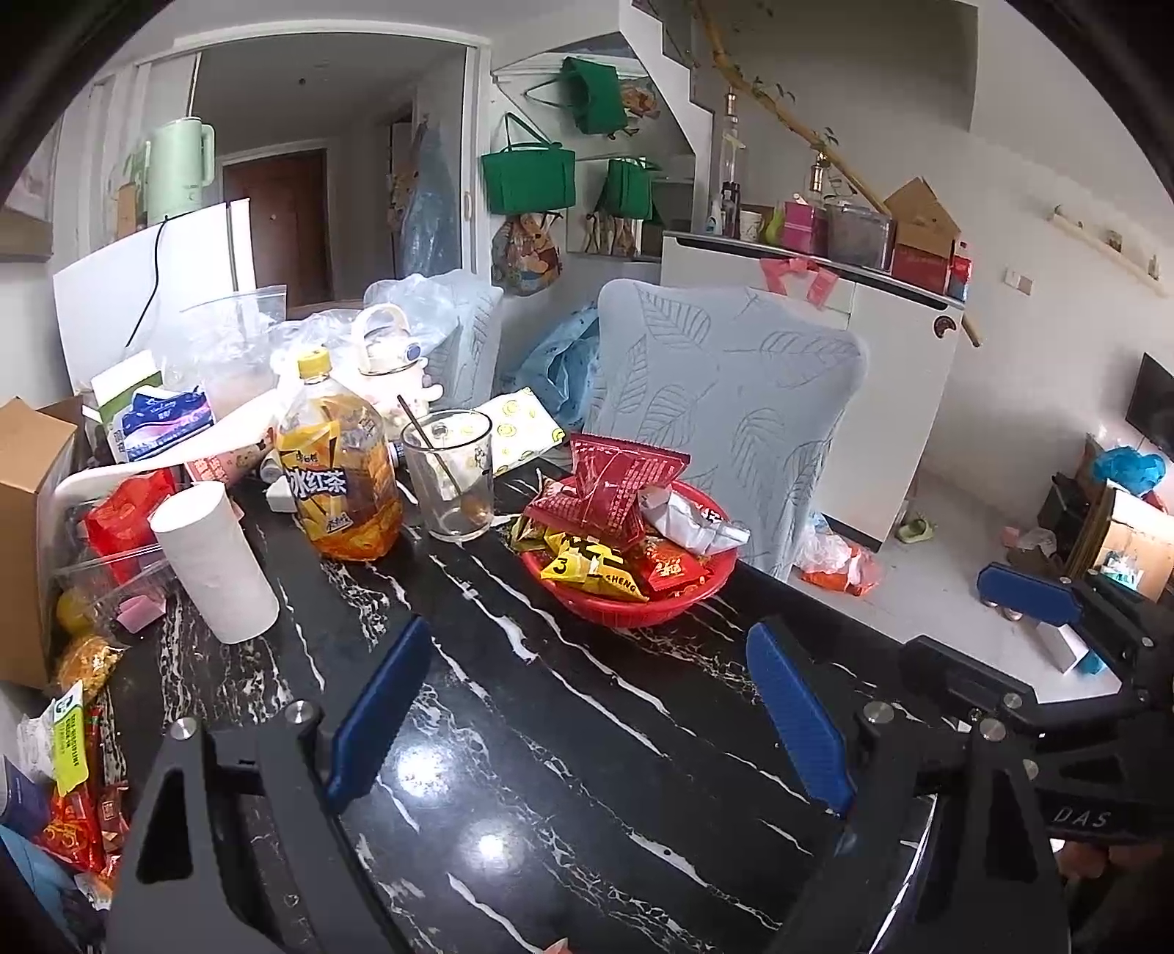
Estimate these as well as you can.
Input: Moving the paper roll the greatest distance sideways to touch a side border, which border, right or left, would it touch?
Output: Right.
Input: After a quarter turn to the right, which edge would the paper roll be closer to, the top or bottom?
Output: Top.
